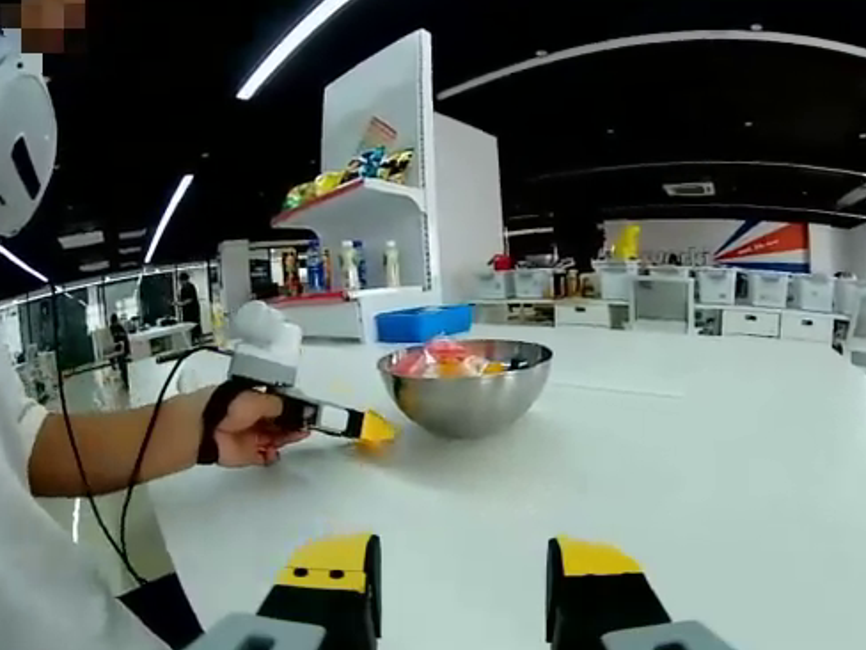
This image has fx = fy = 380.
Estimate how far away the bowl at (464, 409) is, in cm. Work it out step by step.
True size: about 15.7 cm
Edges: (387, 388), (542, 388)
Apparent size = 542 - 387 = 155 px
Distance from the camera = focal length * true size / apparent size = 380 * 15.7 / 155 = 38.5 cm
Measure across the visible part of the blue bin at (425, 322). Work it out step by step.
True size: about 31.1 cm
Edges: (377, 328), (471, 321)
Apparent size = sqrt((471 - 377)^2 + (328 - 321)^2) = 94 px
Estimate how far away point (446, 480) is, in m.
0.328
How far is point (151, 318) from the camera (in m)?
4.938
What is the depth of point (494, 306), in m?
3.197
